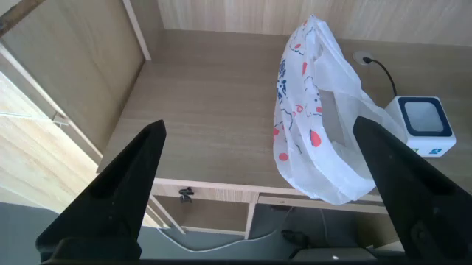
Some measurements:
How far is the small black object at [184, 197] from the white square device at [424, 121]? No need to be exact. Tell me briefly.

Roughly 48 cm.

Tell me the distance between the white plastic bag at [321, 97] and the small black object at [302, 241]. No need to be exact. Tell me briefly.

71 cm or so.

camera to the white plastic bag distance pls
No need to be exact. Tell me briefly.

Estimated at 54 cm.

